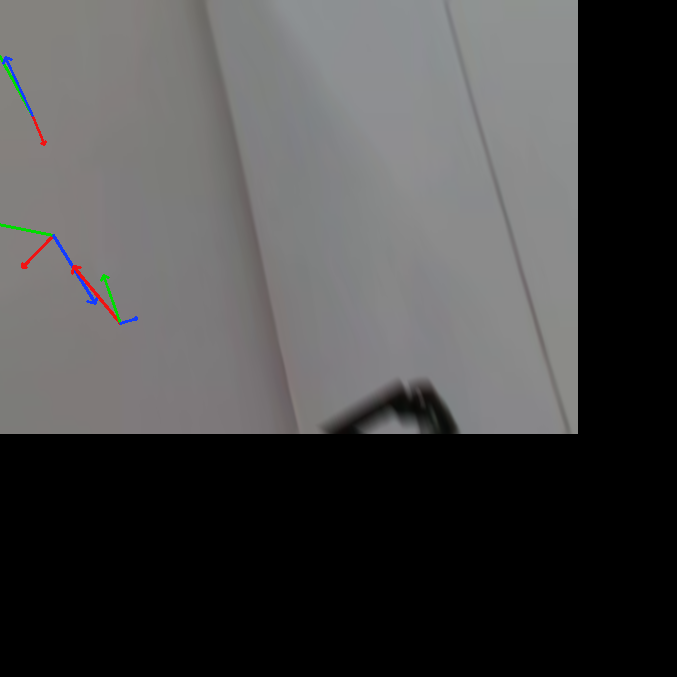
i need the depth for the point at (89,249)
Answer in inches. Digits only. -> 27.5
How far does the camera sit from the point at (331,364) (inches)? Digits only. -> 26.3
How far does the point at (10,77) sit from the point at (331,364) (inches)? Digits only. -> 13.7
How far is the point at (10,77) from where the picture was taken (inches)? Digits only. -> 28.0
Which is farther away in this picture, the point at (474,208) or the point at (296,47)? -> point at (296,47)
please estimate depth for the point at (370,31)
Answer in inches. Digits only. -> 24.1
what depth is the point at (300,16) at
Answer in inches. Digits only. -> 26.6
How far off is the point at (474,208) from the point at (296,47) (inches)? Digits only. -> 8.6
